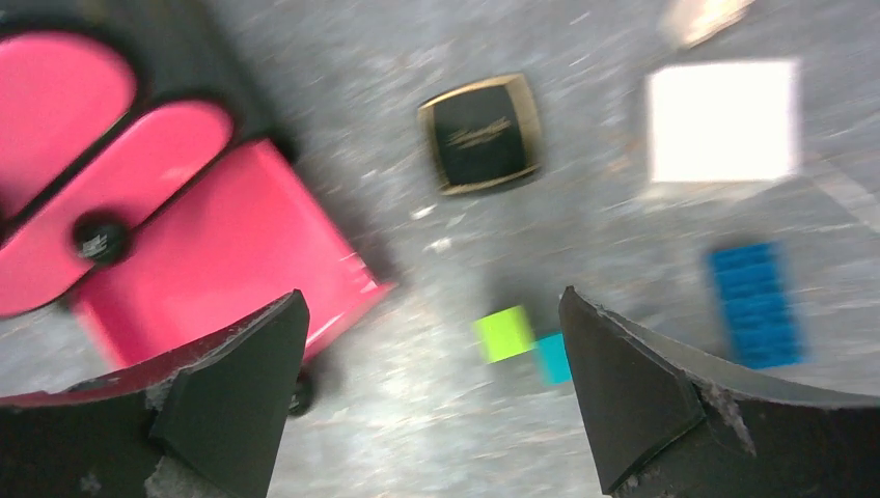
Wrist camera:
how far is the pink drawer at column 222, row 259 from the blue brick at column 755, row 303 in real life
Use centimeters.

They're about 32.9 centimeters apart.

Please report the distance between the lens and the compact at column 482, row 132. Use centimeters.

Depth: 26.4 centimeters.

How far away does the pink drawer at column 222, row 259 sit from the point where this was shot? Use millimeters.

The camera is 315 millimeters from the pink drawer at column 222, row 259.

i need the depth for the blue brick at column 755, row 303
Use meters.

The camera is 0.232 meters from the blue brick at column 755, row 303.

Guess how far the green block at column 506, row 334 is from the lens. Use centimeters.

Roughly 24.7 centimeters.

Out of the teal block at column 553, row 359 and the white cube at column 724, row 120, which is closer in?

The white cube sits closer.

